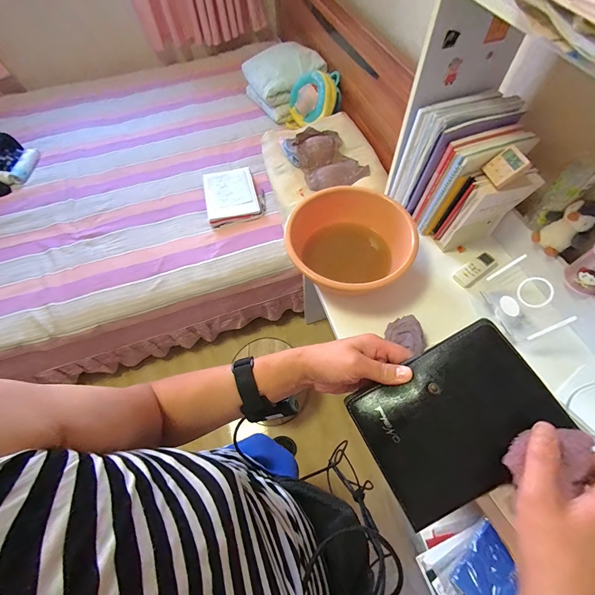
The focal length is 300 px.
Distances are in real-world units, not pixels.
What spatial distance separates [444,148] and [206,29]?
1.899 meters

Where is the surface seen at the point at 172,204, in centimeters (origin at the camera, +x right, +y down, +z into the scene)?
(-57.6, -42.8, 138.4)

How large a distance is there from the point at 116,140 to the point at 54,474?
1.956m

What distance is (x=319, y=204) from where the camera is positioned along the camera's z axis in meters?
0.812

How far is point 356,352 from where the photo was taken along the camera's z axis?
321 millimetres

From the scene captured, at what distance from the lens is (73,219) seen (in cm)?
138.7

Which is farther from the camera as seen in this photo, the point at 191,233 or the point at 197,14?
the point at 197,14

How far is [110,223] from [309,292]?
94.6 centimetres

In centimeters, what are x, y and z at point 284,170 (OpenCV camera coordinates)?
(-5.5, -52.8, 124.7)

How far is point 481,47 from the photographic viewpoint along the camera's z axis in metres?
0.630

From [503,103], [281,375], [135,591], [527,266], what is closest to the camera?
[135,591]

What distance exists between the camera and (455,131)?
64.8 centimetres

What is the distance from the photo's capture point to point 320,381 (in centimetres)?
34.3

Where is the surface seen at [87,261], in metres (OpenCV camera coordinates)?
(-0.856, -0.148, 1.221)

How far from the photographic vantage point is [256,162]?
1406mm

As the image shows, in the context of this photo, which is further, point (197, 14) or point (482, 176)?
point (197, 14)

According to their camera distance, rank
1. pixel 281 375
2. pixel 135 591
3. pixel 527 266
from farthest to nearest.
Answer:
pixel 527 266 → pixel 281 375 → pixel 135 591

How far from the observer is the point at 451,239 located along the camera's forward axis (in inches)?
31.25

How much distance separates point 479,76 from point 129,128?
5.900 ft

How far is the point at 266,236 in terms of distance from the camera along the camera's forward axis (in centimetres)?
122.7

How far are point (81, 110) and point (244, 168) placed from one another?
127.8 centimetres

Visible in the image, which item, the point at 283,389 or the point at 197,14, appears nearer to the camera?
the point at 283,389
